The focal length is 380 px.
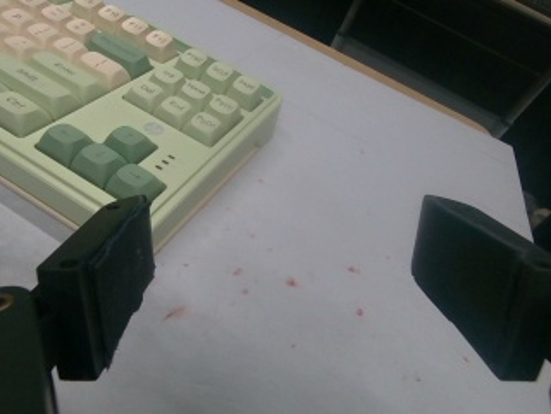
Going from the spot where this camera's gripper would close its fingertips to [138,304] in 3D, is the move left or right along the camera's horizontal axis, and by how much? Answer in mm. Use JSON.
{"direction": "left", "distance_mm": 34}

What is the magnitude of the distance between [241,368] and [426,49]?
1.615 m

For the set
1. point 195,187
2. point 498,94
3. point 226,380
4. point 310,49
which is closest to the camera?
point 226,380

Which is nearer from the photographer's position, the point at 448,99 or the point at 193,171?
the point at 193,171

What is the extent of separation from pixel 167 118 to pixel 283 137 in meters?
0.102

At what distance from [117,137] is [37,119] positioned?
3.7 cm

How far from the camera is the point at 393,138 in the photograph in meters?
0.340

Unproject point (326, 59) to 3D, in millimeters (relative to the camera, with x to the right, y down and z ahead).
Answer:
(56, -165, 423)

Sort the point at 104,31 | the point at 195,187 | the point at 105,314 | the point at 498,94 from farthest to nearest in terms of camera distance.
the point at 498,94 > the point at 104,31 > the point at 195,187 > the point at 105,314

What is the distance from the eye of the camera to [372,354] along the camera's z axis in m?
0.174

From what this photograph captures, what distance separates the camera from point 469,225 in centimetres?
8.4

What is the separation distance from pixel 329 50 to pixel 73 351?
50.4 cm

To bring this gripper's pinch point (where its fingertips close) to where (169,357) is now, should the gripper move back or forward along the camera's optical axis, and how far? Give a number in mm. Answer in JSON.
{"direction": "forward", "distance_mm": 27}

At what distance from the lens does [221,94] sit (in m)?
0.228

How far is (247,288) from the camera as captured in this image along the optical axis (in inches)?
6.83

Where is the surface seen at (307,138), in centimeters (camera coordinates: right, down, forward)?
(2.4, -5.2, 28.7)

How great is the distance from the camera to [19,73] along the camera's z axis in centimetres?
17.5

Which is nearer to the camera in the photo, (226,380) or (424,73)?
(226,380)

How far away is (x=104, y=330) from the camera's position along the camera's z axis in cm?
6.8

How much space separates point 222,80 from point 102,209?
159mm

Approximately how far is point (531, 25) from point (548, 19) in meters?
0.035

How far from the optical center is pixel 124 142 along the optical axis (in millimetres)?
168

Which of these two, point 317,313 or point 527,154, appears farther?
point 527,154

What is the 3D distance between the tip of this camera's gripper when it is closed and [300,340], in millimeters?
74

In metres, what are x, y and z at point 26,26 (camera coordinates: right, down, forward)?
(-0.144, -0.104, 0.207)

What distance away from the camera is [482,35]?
1.390 m

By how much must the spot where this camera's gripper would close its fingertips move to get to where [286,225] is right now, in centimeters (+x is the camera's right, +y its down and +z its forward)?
(0.4, 0.4, 10.0)
